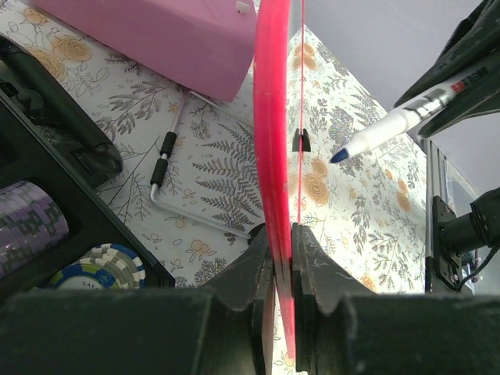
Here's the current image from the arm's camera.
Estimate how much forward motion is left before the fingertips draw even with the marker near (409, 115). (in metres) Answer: 0.022 metres
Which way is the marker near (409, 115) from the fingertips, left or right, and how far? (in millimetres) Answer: right by 46 millimetres
